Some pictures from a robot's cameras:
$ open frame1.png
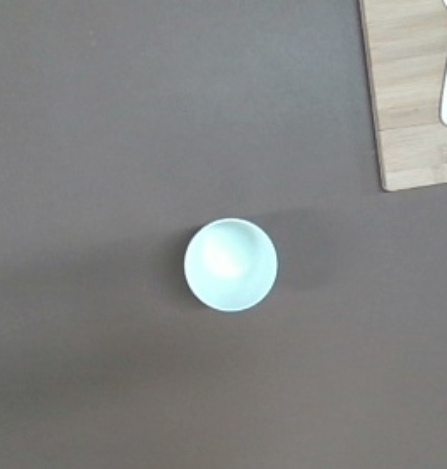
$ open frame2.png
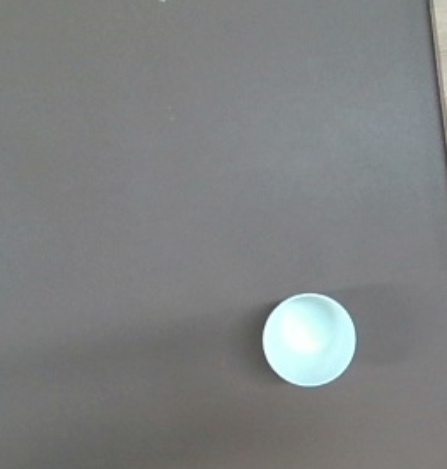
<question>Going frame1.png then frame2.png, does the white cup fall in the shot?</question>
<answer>yes</answer>
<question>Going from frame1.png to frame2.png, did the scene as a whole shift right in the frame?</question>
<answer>yes</answer>
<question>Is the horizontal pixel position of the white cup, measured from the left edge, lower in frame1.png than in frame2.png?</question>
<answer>yes</answer>
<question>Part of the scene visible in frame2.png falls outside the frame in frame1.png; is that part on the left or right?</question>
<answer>left</answer>
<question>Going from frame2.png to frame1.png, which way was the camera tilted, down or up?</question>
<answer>down</answer>
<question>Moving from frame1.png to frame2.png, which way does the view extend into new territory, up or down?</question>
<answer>up</answer>
